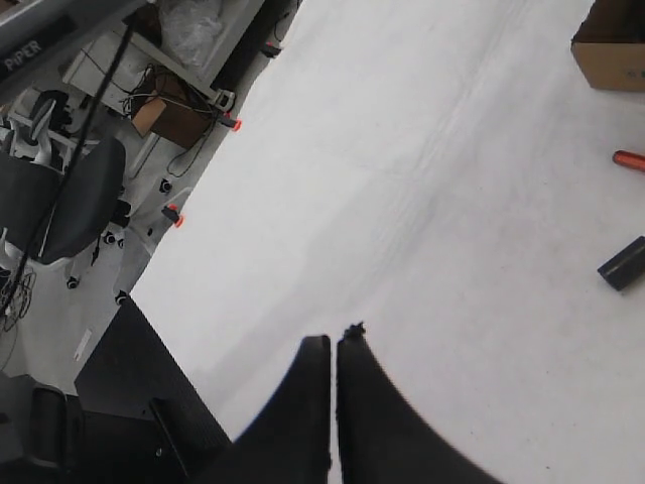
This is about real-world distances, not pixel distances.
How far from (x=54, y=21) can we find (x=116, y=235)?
2.875 meters

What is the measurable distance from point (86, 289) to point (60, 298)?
343mm

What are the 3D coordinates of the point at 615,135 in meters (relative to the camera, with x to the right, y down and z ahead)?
(0.204, -0.060, 0.354)

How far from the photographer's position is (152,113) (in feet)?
8.741

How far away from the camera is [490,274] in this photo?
37.5 centimetres

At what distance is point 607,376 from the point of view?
0.976 ft

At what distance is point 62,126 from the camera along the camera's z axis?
3550 mm

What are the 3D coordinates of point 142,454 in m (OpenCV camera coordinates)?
(-0.190, 0.240, 0.515)

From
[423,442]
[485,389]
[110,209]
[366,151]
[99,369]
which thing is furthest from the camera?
[110,209]

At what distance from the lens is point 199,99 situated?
281.2 cm

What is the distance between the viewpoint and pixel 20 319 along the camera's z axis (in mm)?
3477

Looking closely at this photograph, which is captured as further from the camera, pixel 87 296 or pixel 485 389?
pixel 87 296

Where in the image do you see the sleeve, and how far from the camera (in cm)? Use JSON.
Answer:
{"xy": [621, 265], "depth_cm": 30.1}

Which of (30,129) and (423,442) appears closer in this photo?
(423,442)

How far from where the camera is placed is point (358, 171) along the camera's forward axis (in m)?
0.525

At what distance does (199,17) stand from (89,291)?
167.1cm

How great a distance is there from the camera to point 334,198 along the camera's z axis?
1.752 ft

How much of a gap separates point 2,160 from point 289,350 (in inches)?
96.97
